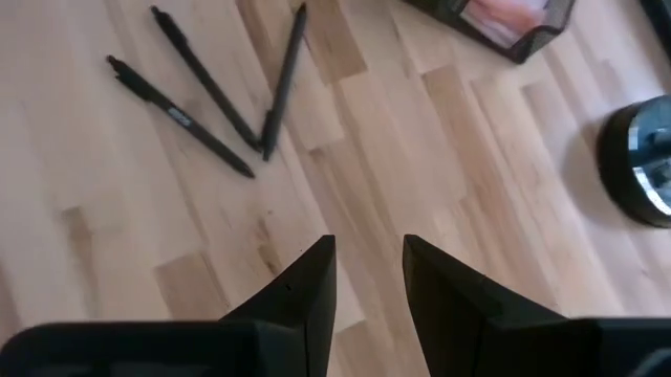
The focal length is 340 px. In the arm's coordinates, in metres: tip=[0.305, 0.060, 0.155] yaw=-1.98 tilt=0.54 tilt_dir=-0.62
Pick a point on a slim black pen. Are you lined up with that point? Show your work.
Slim black pen: at (169, 26)
Where the gripper would land: (328, 244)
Offset right in the image ~ -0.132 m
Offset up in the image ~ 0.171 m
Image right, in the arm's axes = (cos(yaw), sin(yaw)) = (cos(-1.98), sin(-1.98)) = (-0.398, -0.917)
Image up, in the arm's axes = (-sin(yaw), cos(yaw)) = (0.917, -0.398)
Move = offset right * image right + offset up * image up = -0.132 * (-0.398, -0.917) + 0.171 * (0.917, -0.398) = (0.209, 0.053) m
New position = tip + move = (0.305, 0.060) + (0.209, 0.053) = (0.514, 0.113) m
Distance to move = sqrt(0.209**2 + 0.053**2) = 0.216 m
Lined up (within 0.02 m)? 0.216 >= 0.02, so no
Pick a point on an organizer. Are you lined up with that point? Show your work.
Organizer: at (518, 43)
Where the gripper would land: (328, 244)
Offset right in the image ~ 0.169 m
Offset up in the image ~ 0.182 m
Image right, in the arm's axes = (cos(yaw), sin(yaw)) = (cos(-1.98), sin(-1.98)) = (-0.398, -0.917)
Image up, in the arm's axes = (-sin(yaw), cos(yaw)) = (0.917, -0.398)
Move = offset right * image right + offset up * image up = 0.169 * (-0.398, -0.917) + 0.182 * (0.917, -0.398) = (0.100, -0.227) m
New position = tip + move = (0.305, 0.060) + (0.100, -0.227) = (0.405, -0.167) m
Distance to move = sqrt(0.100**2 + (-0.227)**2) = 0.248 m
Lined up (within 0.02 m)? 0.248 >= 0.02, so no
